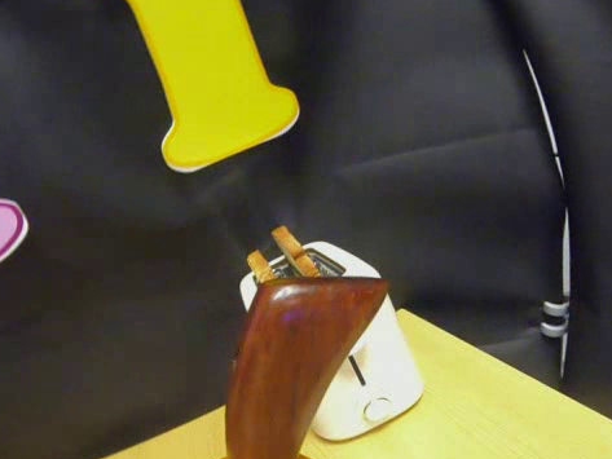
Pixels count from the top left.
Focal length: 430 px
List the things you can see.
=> I can see a toaster with two slices of toast, a glossy brown curved object, a light wooden surface, a dark backdrop, and yellow and pink cutout shapes.
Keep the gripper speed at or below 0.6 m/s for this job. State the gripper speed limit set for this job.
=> 0.6 m/s
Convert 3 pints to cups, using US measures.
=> 6 cups
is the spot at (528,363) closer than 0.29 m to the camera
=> no
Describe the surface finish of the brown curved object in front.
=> Smooth and glossy
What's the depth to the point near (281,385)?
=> 0.086 m
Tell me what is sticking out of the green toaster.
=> The toaster is white; toast sticks out.
